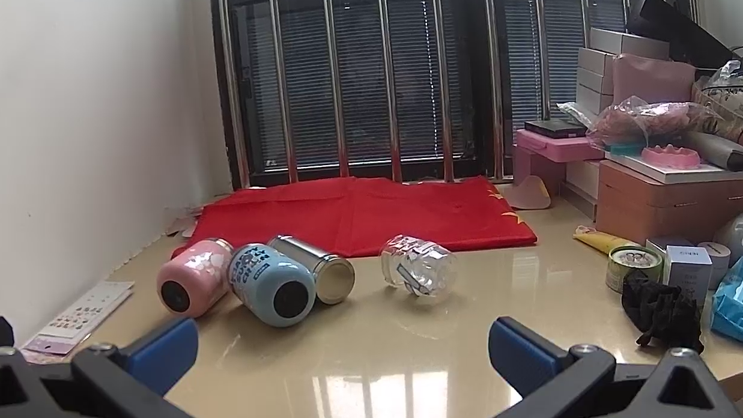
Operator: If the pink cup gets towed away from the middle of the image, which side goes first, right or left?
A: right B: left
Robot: B: left
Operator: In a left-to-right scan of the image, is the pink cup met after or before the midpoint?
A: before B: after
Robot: A: before
